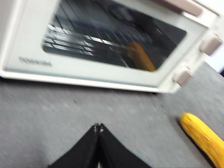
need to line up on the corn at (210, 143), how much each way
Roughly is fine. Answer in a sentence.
Go 20 cm to the right and 15 cm down.
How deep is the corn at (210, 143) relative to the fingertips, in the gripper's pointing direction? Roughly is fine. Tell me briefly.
20 cm more.
